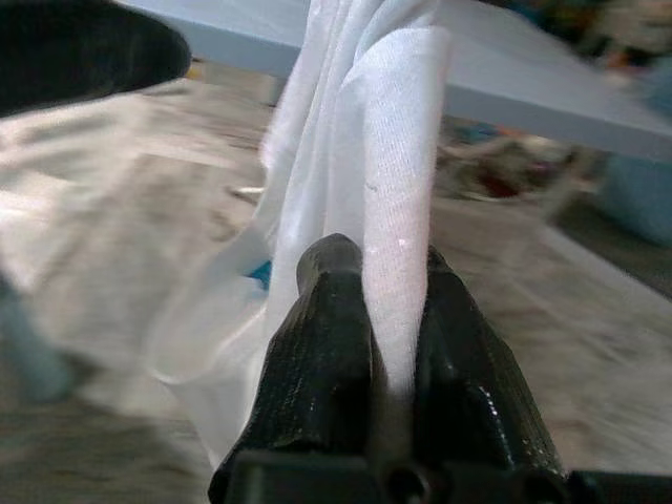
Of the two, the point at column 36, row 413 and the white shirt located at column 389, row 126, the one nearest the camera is the white shirt located at column 389, row 126.
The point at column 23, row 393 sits 31.8 inches from the camera.
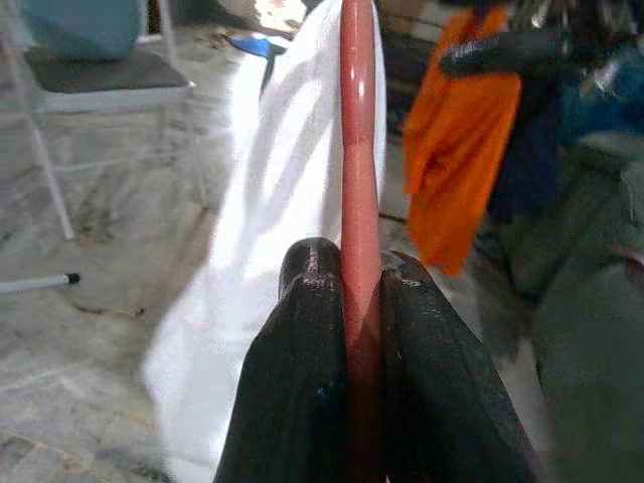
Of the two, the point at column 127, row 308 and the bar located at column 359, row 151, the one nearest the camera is the bar located at column 359, row 151.
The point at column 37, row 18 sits 40.0 inches from the camera.
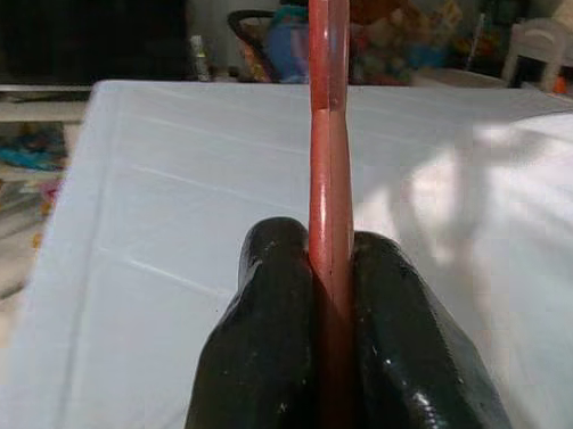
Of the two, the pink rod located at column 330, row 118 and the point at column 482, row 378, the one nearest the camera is the point at column 482, row 378.
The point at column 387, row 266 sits 2.9 inches from the camera.
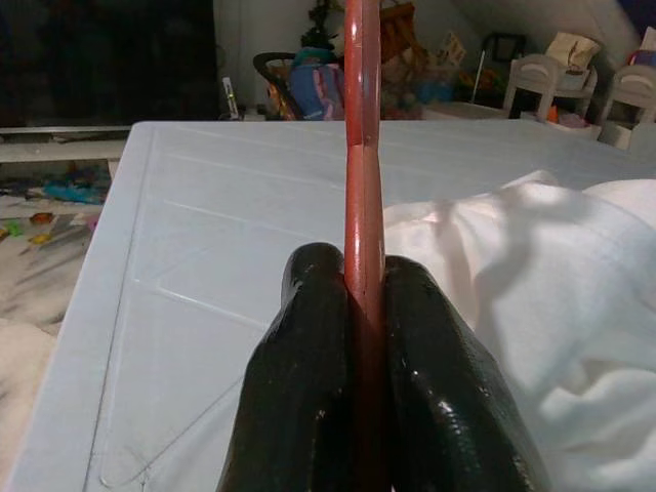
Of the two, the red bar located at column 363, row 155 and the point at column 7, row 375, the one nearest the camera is the red bar located at column 363, row 155.
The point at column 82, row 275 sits 11.2 inches from the camera.
